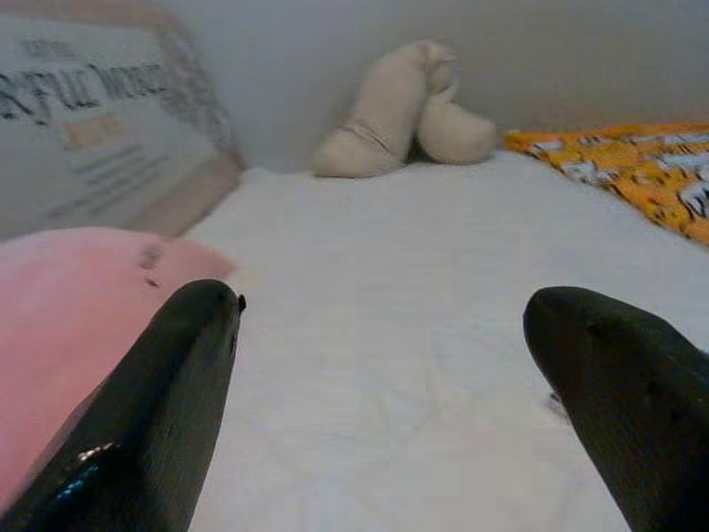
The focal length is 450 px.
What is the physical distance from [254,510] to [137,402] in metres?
0.27

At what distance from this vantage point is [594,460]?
0.08m

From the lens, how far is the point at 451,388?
38.3cm

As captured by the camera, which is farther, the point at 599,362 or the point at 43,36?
the point at 43,36

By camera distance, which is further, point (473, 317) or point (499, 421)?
point (473, 317)

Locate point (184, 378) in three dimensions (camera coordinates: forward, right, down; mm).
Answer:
(69, -26, 18)

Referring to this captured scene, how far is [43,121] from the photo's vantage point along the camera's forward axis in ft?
2.02

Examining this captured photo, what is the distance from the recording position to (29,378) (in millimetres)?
256

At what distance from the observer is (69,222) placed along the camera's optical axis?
0.61m

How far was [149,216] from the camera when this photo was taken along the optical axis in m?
0.79

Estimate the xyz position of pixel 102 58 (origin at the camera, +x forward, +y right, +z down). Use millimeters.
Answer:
(788, -436, -360)

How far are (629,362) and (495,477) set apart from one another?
0.885 feet

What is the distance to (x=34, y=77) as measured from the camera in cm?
62.7

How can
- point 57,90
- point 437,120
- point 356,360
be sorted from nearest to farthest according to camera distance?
point 356,360 → point 57,90 → point 437,120

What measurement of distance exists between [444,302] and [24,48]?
66.4 centimetres

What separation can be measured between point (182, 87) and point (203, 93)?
4.41 inches

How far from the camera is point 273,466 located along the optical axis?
0.32 m

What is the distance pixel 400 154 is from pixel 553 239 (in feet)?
1.86

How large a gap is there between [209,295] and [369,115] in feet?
3.56

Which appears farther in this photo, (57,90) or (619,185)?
(619,185)

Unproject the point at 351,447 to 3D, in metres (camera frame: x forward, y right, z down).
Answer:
(0.333, 0.000, 0.135)

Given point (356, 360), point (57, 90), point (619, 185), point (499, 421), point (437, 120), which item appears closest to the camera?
point (499, 421)

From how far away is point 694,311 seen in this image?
0.45m
